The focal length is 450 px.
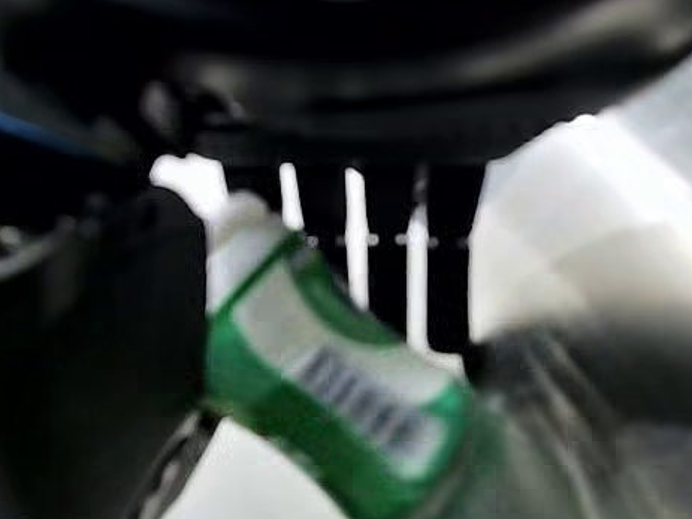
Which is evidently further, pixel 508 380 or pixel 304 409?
pixel 508 380

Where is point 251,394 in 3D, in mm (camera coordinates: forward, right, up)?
(92, -19, -27)

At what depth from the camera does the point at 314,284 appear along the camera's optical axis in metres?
0.11

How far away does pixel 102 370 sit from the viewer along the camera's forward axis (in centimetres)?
6.5

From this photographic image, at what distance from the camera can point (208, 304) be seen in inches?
3.36

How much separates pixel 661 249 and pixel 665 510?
0.07 metres

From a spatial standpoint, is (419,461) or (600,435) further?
(600,435)

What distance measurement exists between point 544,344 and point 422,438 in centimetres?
6.9

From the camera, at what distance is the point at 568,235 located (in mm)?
146

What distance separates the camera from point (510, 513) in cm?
9.2

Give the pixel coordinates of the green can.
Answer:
[346, 406]

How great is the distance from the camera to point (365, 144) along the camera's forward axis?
6.7cm

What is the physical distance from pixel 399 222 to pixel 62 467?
0.08 metres

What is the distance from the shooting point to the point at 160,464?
8.2cm

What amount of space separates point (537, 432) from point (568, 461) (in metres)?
0.01

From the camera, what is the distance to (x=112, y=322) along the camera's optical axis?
0.07 m

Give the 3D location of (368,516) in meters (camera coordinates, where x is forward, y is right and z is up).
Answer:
(0.094, 0.005, -0.054)

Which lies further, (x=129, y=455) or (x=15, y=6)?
(x=129, y=455)
